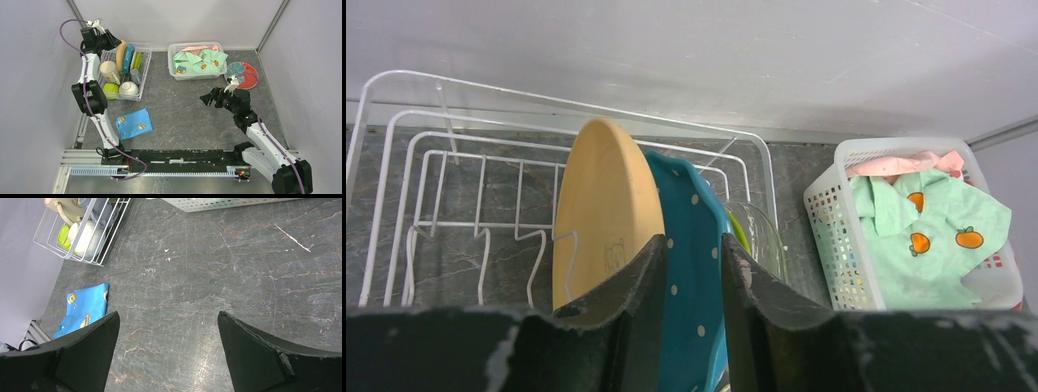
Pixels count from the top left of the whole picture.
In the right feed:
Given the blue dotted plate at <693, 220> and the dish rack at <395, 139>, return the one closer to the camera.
blue dotted plate
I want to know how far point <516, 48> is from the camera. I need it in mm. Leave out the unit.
288
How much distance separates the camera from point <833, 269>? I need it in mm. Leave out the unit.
464
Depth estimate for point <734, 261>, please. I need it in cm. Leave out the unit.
11
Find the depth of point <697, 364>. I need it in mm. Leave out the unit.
210
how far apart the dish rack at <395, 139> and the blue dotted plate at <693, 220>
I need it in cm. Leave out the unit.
28
